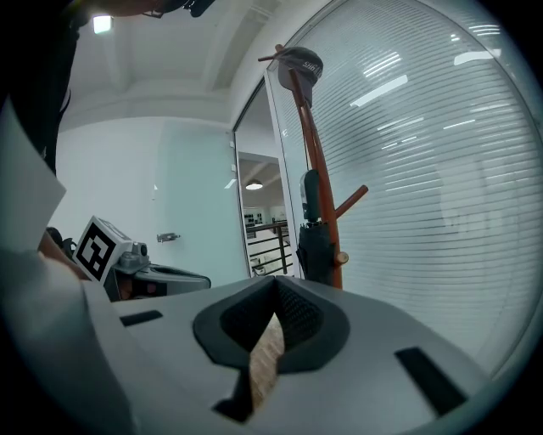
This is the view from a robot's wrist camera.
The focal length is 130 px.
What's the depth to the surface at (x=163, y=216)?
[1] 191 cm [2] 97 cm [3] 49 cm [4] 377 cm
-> [2] 97 cm
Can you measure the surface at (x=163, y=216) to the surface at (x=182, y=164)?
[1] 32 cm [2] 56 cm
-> [2] 56 cm
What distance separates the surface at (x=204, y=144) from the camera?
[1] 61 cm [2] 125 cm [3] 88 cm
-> [2] 125 cm
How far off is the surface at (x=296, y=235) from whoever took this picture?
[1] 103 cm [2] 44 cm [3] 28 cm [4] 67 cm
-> [4] 67 cm
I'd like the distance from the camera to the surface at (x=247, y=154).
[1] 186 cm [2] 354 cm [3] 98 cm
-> [1] 186 cm
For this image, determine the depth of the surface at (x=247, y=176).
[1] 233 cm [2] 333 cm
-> [2] 333 cm
